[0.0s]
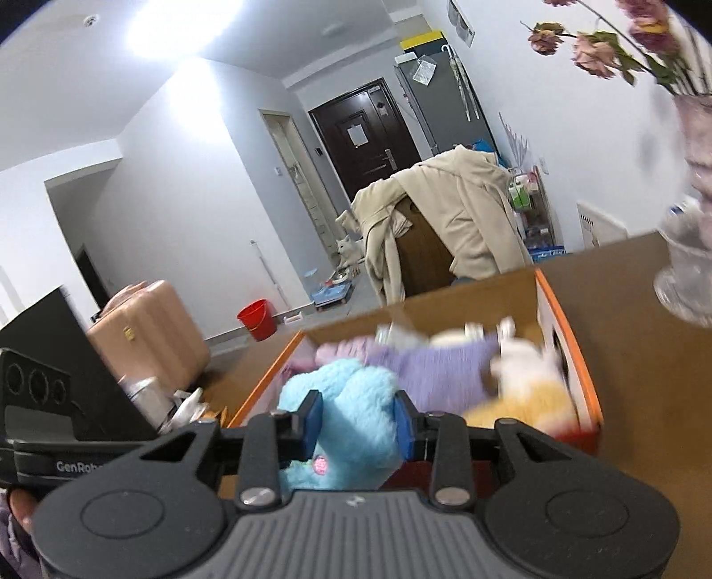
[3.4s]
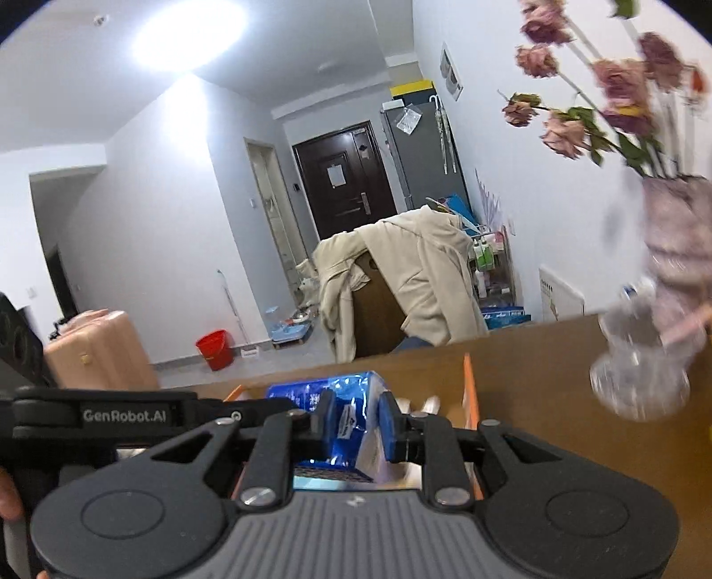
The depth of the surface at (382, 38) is 2.3 metres.
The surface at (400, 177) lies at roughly 2.7 metres from the camera.
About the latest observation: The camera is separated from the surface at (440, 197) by 2.7 metres.
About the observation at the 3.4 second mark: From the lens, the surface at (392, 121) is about 2.5 metres away.
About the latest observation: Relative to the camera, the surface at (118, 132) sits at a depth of 2.3 metres.
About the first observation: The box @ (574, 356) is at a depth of 0.2 metres.
